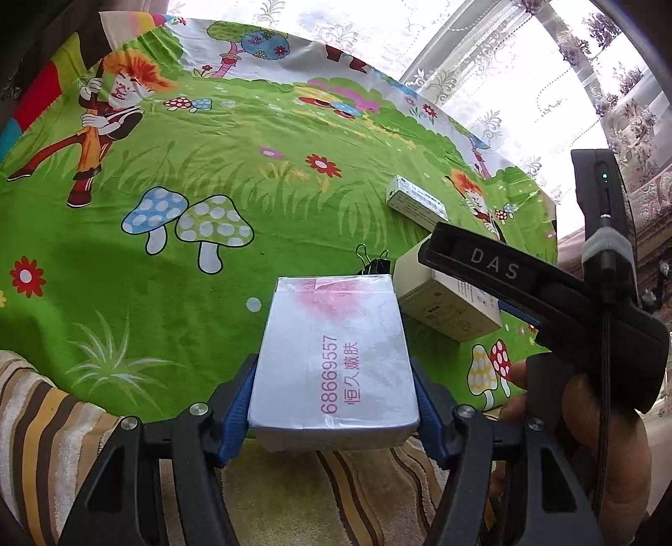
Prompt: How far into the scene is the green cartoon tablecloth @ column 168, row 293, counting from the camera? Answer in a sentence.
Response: Looking through the camera, the green cartoon tablecloth @ column 168, row 293 is about 13.9 centimeters away.

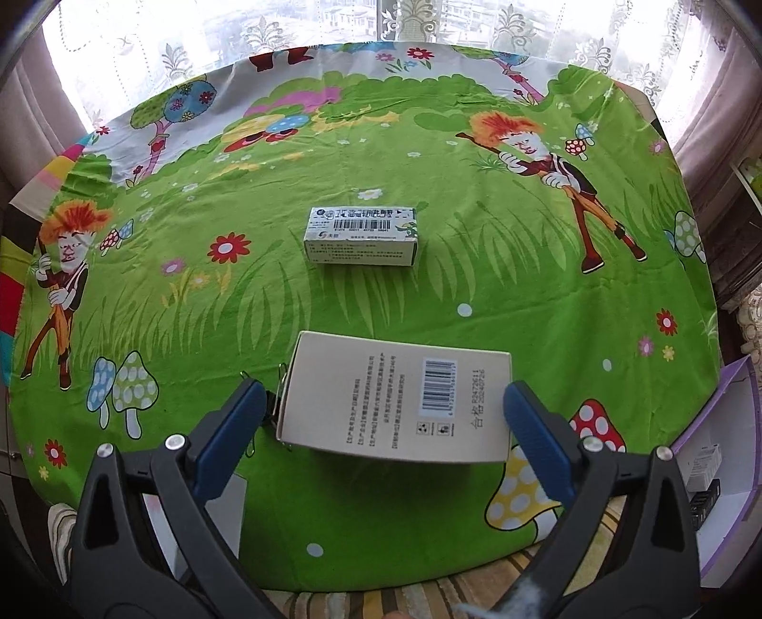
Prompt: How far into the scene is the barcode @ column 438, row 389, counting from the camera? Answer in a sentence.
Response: Looking through the camera, the barcode @ column 438, row 389 is about 11.6 centimeters away.

